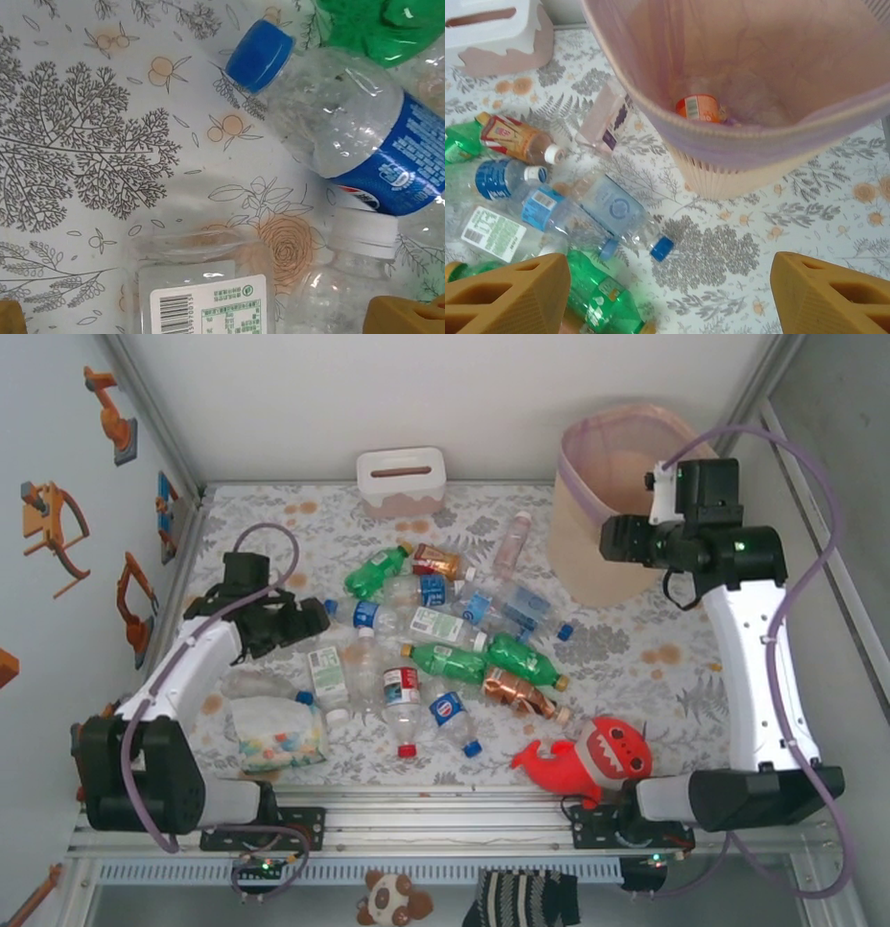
forward distance from the gripper tips along the tool axis to the blue label @ (382, 162) (millimetres): 87
distance, fingertips to the white cap @ (356, 232) (millimetres): 121
gripper-frame in-plane TCP move to the blue label @ (382, 162) (millimetres; positive means right and up): [86, 5]
